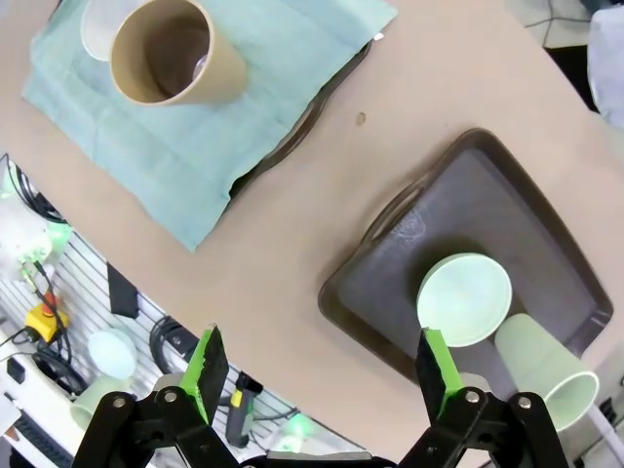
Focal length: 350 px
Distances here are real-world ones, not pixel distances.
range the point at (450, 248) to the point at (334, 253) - 14.1 cm
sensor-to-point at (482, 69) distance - 34.3 cm
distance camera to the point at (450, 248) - 40.5 cm
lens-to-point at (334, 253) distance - 41.6 cm
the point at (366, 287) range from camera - 42.5 cm
